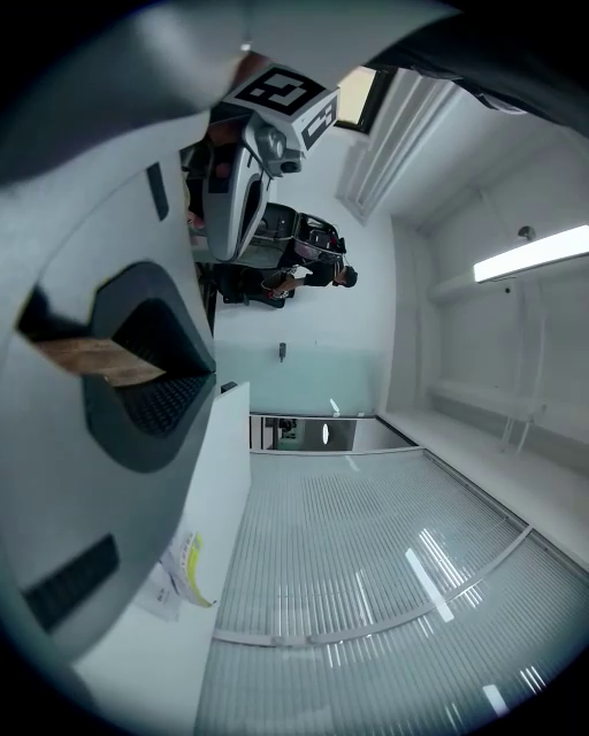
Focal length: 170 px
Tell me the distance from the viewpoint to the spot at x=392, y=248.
2.0 meters
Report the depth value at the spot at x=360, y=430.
2.3 meters
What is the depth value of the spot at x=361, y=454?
1.2 meters
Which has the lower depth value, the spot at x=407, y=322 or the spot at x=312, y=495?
The spot at x=312, y=495
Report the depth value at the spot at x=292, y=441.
2.6 meters
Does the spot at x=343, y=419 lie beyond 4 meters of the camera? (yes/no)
No
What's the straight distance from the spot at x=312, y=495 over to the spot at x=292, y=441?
1.8 meters
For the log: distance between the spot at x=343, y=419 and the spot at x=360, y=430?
0.4 meters
